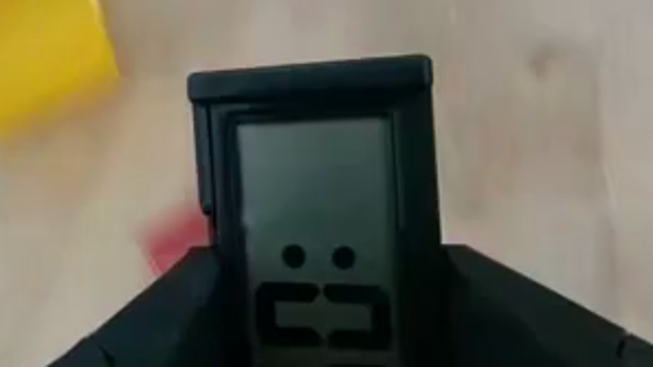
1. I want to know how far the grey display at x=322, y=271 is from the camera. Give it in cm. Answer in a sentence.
The grey display at x=322, y=271 lies at roughly 9.7cm from the camera.
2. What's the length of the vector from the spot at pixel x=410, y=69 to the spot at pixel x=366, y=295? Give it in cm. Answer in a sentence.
The estimated distance from the spot at pixel x=366, y=295 to the spot at pixel x=410, y=69 is 3.1cm.
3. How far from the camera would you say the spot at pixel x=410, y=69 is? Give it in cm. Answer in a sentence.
Seen from the camera, the spot at pixel x=410, y=69 lies at a depth of 9.6cm.
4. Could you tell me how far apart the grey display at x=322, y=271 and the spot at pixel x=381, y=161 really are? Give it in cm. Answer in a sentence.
The segment joining the grey display at x=322, y=271 and the spot at pixel x=381, y=161 has a length of 1.7cm.
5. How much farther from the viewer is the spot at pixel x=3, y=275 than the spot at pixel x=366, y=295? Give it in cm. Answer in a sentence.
The camera's distance to the spot at pixel x=3, y=275 is greater than its distance to the spot at pixel x=366, y=295 by 24.7cm.
